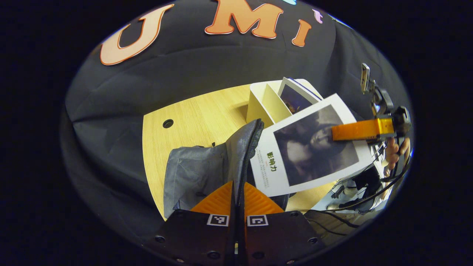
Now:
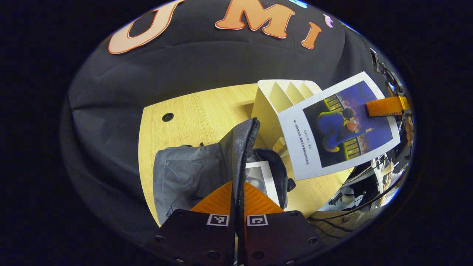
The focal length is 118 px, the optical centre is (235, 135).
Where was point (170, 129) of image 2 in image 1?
[171, 135]
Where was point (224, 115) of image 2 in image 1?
[221, 118]
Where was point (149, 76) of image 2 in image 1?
[146, 85]
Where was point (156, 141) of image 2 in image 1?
[159, 147]
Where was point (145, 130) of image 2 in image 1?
[147, 138]
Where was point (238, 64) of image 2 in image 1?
[231, 68]
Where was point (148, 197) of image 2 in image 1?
[156, 198]
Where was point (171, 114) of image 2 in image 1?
[171, 120]
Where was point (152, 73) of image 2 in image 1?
[149, 82]
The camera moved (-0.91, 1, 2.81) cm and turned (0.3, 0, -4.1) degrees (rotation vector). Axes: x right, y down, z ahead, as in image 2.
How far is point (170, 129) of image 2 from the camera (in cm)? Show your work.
Match in image 1: (171, 135)
Lens distortion: too large to triangulate
Depth ≈ 43.5 cm
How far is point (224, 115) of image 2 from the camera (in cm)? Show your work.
Match in image 1: (221, 118)
Lens distortion: small
Without the rotation = (221, 118) rotated by (-0.3, 0, 4.1) degrees = (222, 118)
Shift in y = 118 - 115 = 3 px, too small to triangulate
Depth ≈ 50.2 cm
